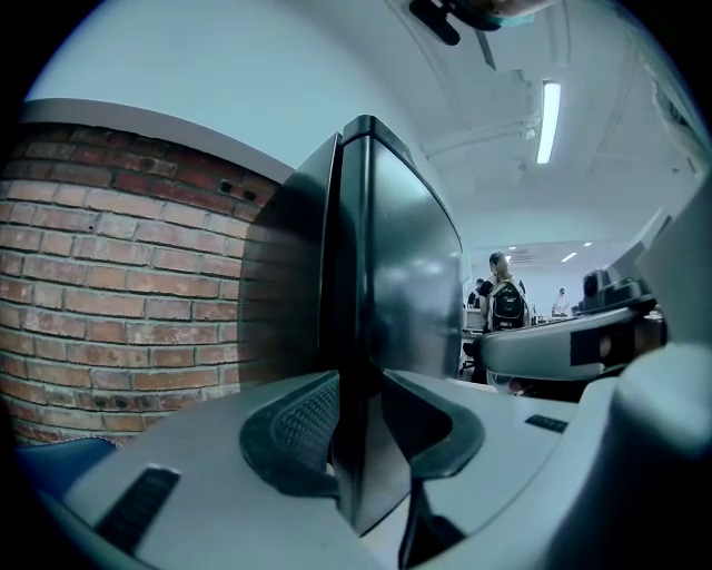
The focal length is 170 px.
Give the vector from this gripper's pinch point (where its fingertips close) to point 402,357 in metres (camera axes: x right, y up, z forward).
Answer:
(0.026, -0.001, 0.012)

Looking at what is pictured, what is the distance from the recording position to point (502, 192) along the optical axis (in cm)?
219.7

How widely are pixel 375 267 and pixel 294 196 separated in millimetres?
119

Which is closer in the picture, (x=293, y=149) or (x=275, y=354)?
(x=275, y=354)

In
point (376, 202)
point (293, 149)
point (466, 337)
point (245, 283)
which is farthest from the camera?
point (466, 337)

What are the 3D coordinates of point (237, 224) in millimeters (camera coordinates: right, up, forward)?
(-350, 186, 412)

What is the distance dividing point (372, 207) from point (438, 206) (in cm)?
11.6

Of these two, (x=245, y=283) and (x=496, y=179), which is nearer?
(x=245, y=283)

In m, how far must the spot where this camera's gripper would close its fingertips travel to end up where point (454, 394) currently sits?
0.061

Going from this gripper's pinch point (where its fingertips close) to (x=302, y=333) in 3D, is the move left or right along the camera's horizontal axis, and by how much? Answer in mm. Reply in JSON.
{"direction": "left", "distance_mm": 51}

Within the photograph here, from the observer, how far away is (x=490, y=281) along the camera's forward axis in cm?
127.5

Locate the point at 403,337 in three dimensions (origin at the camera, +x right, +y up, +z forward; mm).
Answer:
(35, -38, 124)

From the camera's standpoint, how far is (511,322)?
3.437 feet

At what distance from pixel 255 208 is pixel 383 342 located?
556 millimetres

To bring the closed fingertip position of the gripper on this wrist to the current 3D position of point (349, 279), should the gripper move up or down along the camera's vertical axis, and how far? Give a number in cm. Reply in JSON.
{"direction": "up", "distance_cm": 5.9}

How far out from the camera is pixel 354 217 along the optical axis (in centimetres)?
10.9

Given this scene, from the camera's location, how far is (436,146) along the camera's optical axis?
4.802ft

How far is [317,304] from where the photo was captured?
11.6 cm

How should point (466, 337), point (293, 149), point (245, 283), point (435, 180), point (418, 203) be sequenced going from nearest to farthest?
point (418, 203) → point (245, 283) → point (293, 149) → point (466, 337) → point (435, 180)

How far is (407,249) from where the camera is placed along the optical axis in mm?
129

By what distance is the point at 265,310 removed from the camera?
0.167 m

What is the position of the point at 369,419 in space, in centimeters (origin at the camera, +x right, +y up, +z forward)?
(0.8, -8.8, 9.6)

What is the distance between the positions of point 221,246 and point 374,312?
1.605 feet

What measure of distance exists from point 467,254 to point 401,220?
10.943ft

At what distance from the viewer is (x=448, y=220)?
20.3 centimetres

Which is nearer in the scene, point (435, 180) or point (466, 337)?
point (466, 337)

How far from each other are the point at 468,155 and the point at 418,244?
2.779 metres
